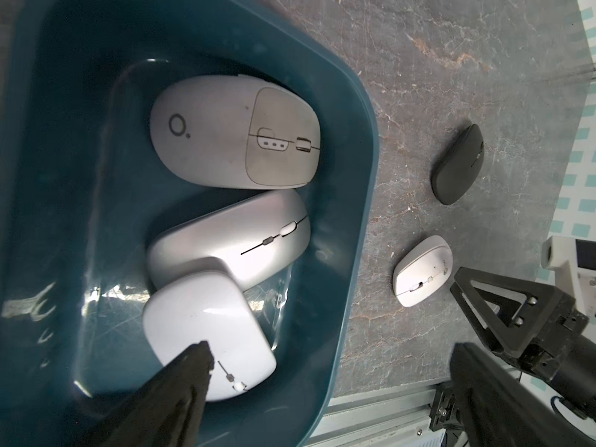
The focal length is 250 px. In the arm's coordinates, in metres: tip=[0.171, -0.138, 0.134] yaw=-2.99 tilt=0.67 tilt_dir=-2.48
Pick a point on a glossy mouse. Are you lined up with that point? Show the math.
Glossy mouse: pixel (204, 322)
Going straight down, the gripper lands at: (247, 277)
Offset right in the image ≈ -0.029 m
Offset up in the image ≈ -0.021 m
Image right, in the arm's axes = (cos(yaw), sin(yaw)) = (cos(-2.99), sin(-2.99)) = (-0.989, -0.151)
Image up, in the arm's axes = (-sin(yaw), cos(yaw)) = (0.151, -0.989)
Move = offset right * image right + offset up * image up = -0.029 * (-0.989, -0.151) + (-0.021) * (0.151, -0.989) = (0.026, 0.025) m
Goal = tip + move = (0.171, -0.138) + (0.026, 0.025) = (0.197, -0.113) m
Length of the move = sqrt(0.026^2 + 0.025^2) = 0.036 m
Lined up (within 0.02 m)? 0.036 >= 0.02, so no
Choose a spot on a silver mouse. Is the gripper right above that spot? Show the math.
Silver mouse: pixel (232, 240)
Going straight down, the gripper lands at: (247, 277)
Offset right in the image ≈ -0.009 m
Offset up in the image ≈ 0.026 m
Image right, in the arm's axes = (cos(yaw), sin(yaw)) = (cos(-2.99), sin(-2.99)) = (-0.989, -0.151)
Image up, in the arm's axes = (-sin(yaw), cos(yaw)) = (0.151, -0.989)
Move = offset right * image right + offset up * image up = -0.009 * (-0.989, -0.151) + 0.026 * (0.151, -0.989) = (0.013, -0.024) m
Goal = tip + move = (0.171, -0.138) + (0.013, -0.024) = (0.184, -0.162) m
Length of the move = sqrt(0.013^2 + (-0.024)^2) = 0.027 m
Lined up (within 0.02 m)? 0.027 >= 0.02, so no
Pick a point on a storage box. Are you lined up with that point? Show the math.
Storage box: pixel (356, 217)
Going straight down, the gripper lands at: (247, 277)
Offset right in the image ≈ 0.067 m
Offset up in the image ≈ 0.036 m
Image right, in the arm's axes = (cos(yaw), sin(yaw)) = (cos(-2.99), sin(-2.99)) = (-0.989, -0.151)
Image up, in the arm's axes = (-sin(yaw), cos(yaw)) = (0.151, -0.989)
Move = offset right * image right + offset up * image up = 0.067 * (-0.989, -0.151) + 0.036 * (0.151, -0.989) = (-0.061, -0.046) m
Goal = tip + move = (0.171, -0.138) + (-0.061, -0.046) = (0.110, -0.184) m
Length of the move = sqrt((-0.061)^2 + (-0.046)^2) = 0.076 m
Lined up (within 0.02 m)? 0.076 >= 0.02, so no
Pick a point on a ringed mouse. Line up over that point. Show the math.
Ringed mouse: pixel (232, 131)
Going straight down, the gripper lands at: (247, 277)
Offset right in the image ≈ -0.009 m
Offset up in the image ≈ 0.087 m
Image right, in the arm's axes = (cos(yaw), sin(yaw)) = (cos(-2.99), sin(-2.99)) = (-0.989, -0.151)
Image up, in the arm's axes = (-sin(yaw), cos(yaw)) = (0.151, -0.989)
Move = offset right * image right + offset up * image up = -0.009 * (-0.989, -0.151) + 0.087 * (0.151, -0.989) = (0.022, -0.085) m
Goal = tip + move = (0.171, -0.138) + (0.022, -0.085) = (0.193, -0.223) m
Length of the move = sqrt(0.022^2 + (-0.085)^2) = 0.088 m
Lined up to begin with (within 0.02 m)? 0.088 >= 0.02, so no
